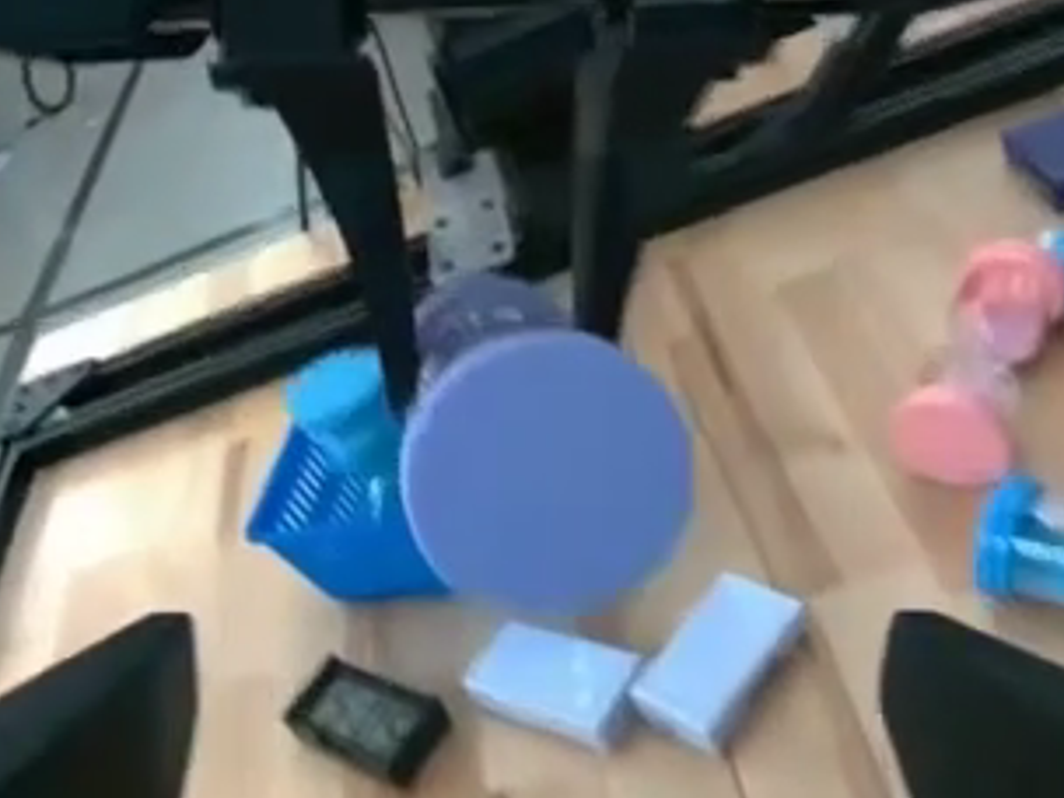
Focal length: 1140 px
gripper aperture needed for the white power adapter at (740, 628) (centimeters)? Reply in plain English. Answer: The white power adapter at (740, 628) is roughly 3.4cm across.
camera to the blue bin at (330, 519) distance pls
Answer in centimeters. Reply in plain English. Answer: From the viewpoint of this photo, the blue bin at (330, 519) is 51.1cm away.
